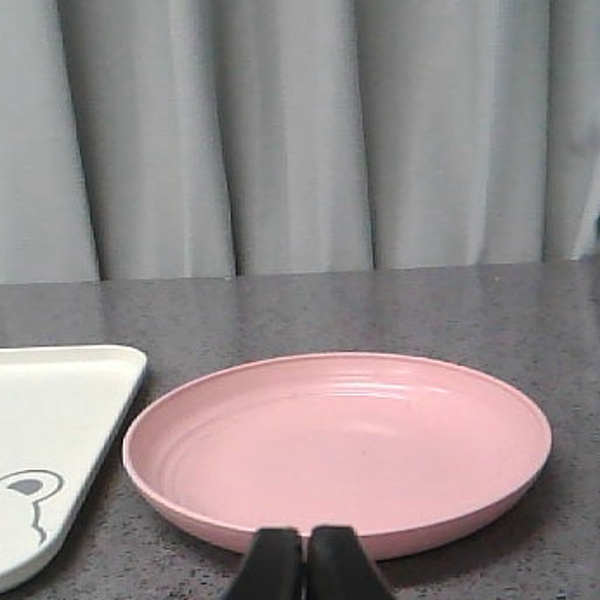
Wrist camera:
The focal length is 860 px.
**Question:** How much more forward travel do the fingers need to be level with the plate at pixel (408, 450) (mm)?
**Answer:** ~285 mm.

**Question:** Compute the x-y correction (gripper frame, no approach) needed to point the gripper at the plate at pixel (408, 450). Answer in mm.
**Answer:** Right by 53 mm, then down by 116 mm.

